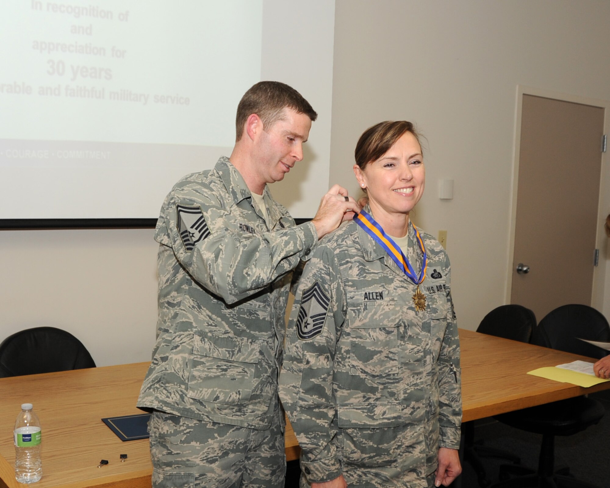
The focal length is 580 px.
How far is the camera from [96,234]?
288cm

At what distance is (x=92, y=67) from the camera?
2705 millimetres

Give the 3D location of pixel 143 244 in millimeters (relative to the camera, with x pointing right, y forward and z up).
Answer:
(-838, 3023, -1)

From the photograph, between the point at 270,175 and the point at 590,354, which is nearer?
the point at 270,175

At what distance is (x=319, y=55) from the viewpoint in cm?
339

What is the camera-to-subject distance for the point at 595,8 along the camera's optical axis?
4906mm

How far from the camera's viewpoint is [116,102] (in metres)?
2.77

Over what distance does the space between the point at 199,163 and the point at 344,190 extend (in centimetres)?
145

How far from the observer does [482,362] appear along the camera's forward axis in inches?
114

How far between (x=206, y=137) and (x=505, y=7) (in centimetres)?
265

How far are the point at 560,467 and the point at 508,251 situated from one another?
1688mm

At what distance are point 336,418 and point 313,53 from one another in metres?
2.40

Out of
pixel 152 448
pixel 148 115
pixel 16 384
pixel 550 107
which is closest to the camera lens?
pixel 152 448

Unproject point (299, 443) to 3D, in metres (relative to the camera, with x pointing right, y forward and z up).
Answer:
(-0.01, 1.49, -0.51)

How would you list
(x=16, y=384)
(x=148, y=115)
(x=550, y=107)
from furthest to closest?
(x=550, y=107) → (x=148, y=115) → (x=16, y=384)

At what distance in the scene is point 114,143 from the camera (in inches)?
110

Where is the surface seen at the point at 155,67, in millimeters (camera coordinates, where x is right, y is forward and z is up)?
(-734, 2869, 869)

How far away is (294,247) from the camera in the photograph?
154 cm

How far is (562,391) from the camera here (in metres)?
2.52

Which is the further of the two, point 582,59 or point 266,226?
point 582,59

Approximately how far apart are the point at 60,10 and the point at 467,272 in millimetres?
3117

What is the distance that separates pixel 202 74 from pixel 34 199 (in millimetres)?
1029

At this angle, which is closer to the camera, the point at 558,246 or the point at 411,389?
the point at 411,389
